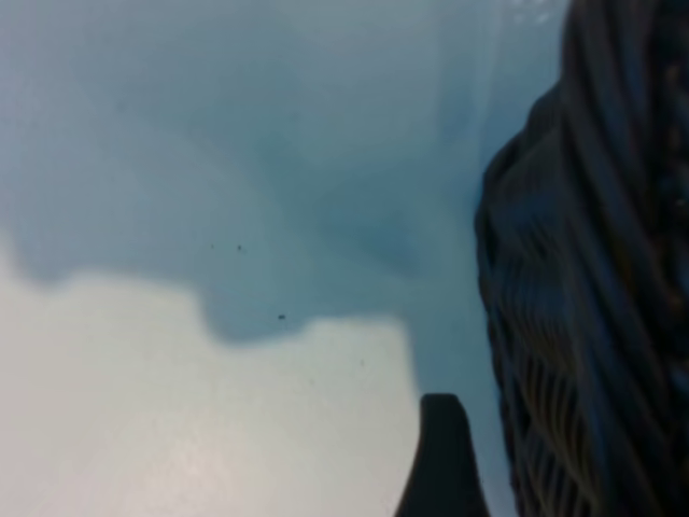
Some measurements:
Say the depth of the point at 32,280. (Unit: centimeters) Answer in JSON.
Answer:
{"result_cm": 12}
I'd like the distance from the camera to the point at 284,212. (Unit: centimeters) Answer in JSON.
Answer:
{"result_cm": 13}
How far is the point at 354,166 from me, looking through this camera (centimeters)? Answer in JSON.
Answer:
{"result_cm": 13}
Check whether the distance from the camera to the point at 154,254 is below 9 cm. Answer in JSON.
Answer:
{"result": false}
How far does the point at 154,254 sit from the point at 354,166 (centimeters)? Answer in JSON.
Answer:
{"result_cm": 5}
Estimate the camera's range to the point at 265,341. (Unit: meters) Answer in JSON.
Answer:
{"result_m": 0.13}
